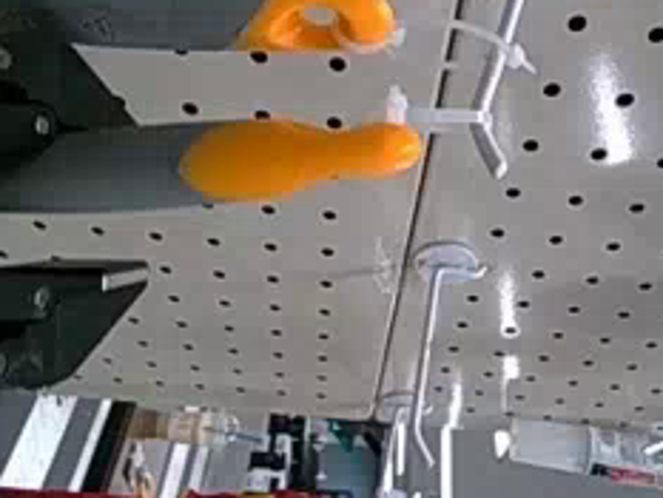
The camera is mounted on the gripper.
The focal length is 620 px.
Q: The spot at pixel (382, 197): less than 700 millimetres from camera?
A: yes
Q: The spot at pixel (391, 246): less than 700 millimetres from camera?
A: yes
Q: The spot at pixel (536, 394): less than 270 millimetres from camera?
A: no
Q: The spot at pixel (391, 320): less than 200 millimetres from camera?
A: no
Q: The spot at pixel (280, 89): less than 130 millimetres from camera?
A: no
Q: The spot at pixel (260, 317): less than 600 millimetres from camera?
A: yes
